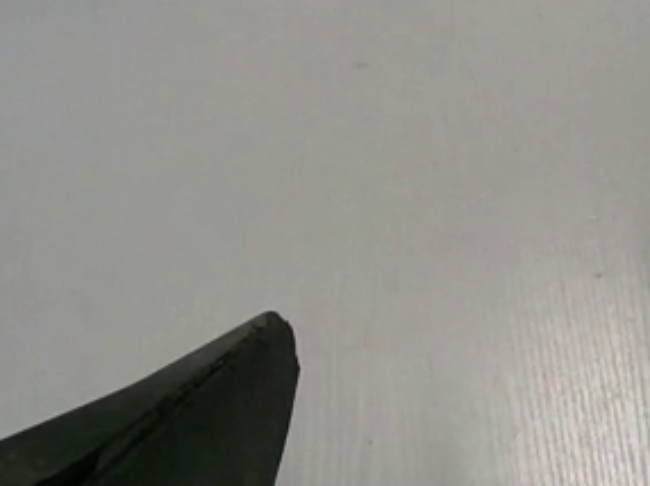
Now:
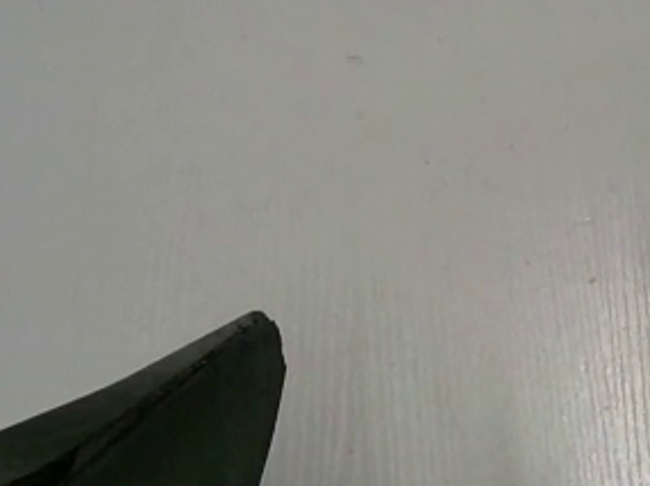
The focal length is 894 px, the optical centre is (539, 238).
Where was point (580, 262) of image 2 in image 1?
[586, 258]
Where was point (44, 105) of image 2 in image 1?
[48, 107]
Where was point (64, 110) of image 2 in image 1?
[69, 112]
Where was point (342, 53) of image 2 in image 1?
[348, 60]
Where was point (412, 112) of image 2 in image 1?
[419, 116]
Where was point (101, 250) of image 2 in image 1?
[109, 249]
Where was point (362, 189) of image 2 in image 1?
[372, 189]
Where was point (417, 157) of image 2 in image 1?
[425, 159]
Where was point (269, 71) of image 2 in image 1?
[276, 76]
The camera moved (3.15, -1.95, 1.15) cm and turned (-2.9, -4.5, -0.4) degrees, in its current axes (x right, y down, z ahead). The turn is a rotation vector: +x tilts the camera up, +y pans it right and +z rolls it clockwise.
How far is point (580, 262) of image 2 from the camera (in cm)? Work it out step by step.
Same point in image 1: (586, 258)
Lens distortion: small
Corrected for the turn = (586, 258) rotated by (2.9, 4.5, 0.4) degrees = (657, 213)
Parallax in x = 657 - 580 = 77 px
Pixels from centre = 657 - 539 = 118 px
Depth = (focal length × move right - pixels from centre × move ahead) / parallax = (894 × 3.15 - 118 × 1.15) / 77 = (2816.1 - 135.7) / 77 = 2680.4 / 77 = 34.8 cm
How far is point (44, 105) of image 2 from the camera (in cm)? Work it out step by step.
Same point in image 1: (48, 107)
Lens distortion: small
Corrected for the turn = (48, 107) rotated by (2.9, 4.5, 0.4) degrees = (133, 63)
Parallax in x = 133 - 44 = 89 px
Pixels from centre = 133 - 539 = -406 px
Depth = (focal length × move right - pixels from centre × move ahead) / parallax = (894 × 3.15 - (-406) × 1.15) / 89 = (2816.1 - (-466.9)) / 89 = 3283 / 89 = 36.9 cm
